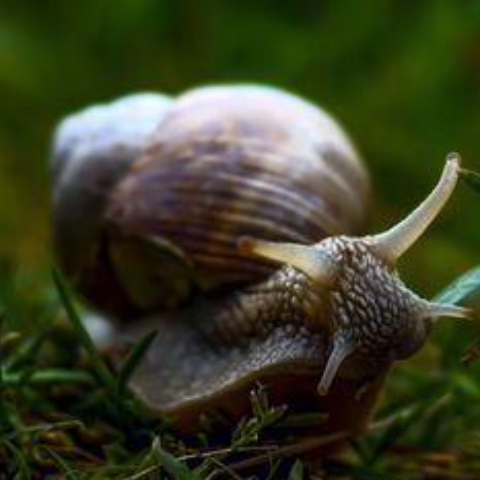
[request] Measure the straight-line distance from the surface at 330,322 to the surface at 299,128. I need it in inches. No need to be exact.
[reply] Just about 2 in.
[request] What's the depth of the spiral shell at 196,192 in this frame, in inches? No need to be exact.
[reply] Depth: 10 in.
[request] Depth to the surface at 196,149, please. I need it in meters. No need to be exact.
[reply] It's about 0.26 m away.
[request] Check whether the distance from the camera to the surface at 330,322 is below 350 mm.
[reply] yes
